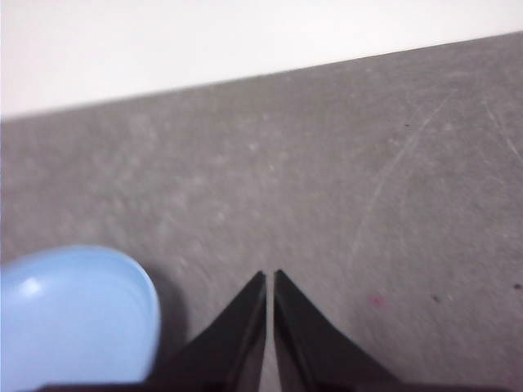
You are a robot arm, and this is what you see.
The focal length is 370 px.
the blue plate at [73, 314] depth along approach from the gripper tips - 12 cm
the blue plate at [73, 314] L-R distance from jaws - 15 cm left
